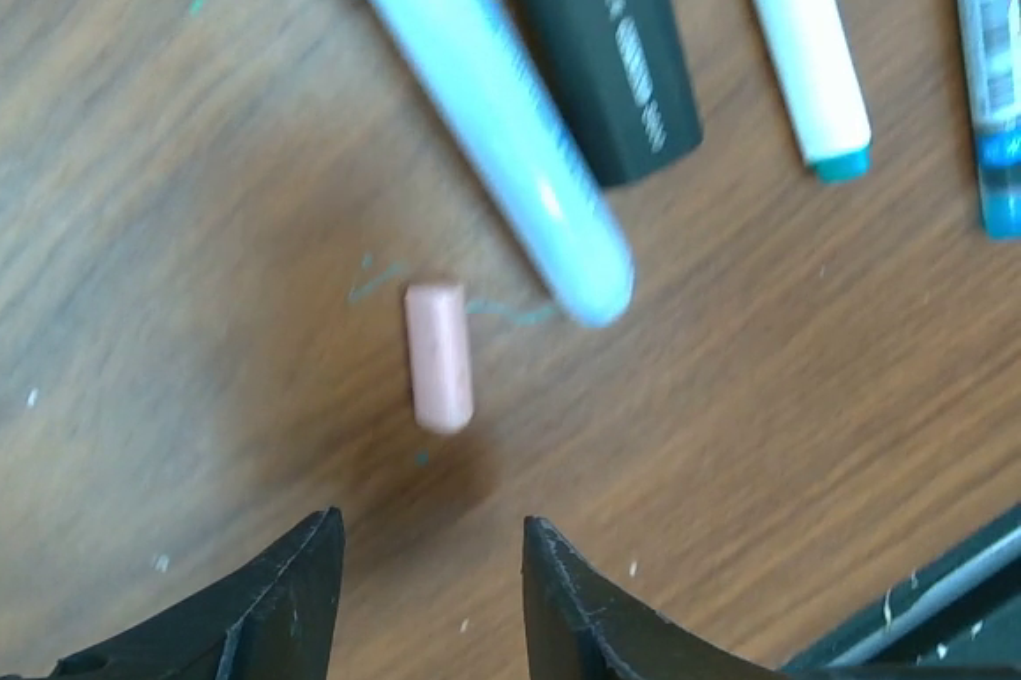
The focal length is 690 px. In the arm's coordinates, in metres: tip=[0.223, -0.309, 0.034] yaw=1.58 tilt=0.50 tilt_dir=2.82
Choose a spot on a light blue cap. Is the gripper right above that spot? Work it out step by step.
Light blue cap: pixel (847, 166)
Spot straight below the gripper: (418, 489)
Gap right in the image ≈ 0.092 m
Gap up in the image ≈ 0.075 m
Image right, in the arm's axes = (cos(yaw), sin(yaw)) = (cos(1.58), sin(1.58)) = (-0.009, 1.000)
Image up, in the arm's axes = (-sin(yaw), cos(yaw)) = (-1.000, -0.009)
Move = gap right × image right + gap up × image up = 0.092 × (-0.009, 1.000) + 0.075 × (-1.000, -0.009) = (-0.076, 0.091) m
Goal = tip + move = (0.223, -0.309) + (-0.076, 0.091) = (0.147, -0.218) m
Length of the move = √((-0.076)² + 0.091²) = 0.119 m
Lined up (within 0.02 m)? 0.119 ≥ 0.02, so no
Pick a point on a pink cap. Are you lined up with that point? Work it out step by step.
Pink cap: pixel (434, 305)
Spot straight below the gripper: (418, 489)
Gap right in the image ≈ 0.002 m
Gap up in the image ≈ 0.047 m
Image right, in the arm's axes = (cos(yaw), sin(yaw)) = (cos(1.58), sin(1.58)) = (-0.009, 1.000)
Image up, in the arm's axes = (-sin(yaw), cos(yaw)) = (-1.000, -0.009)
Move = gap right × image right + gap up × image up = 0.002 × (-0.009, 1.000) + 0.047 × (-1.000, -0.009) = (-0.047, 0.002) m
Goal = tip + move = (0.223, -0.309) + (-0.047, 0.002) = (0.176, -0.307) m
Length of the move = √((-0.047)² + 0.002²) = 0.047 m
Lined up (within 0.02 m)? 0.047 ≥ 0.02, so no
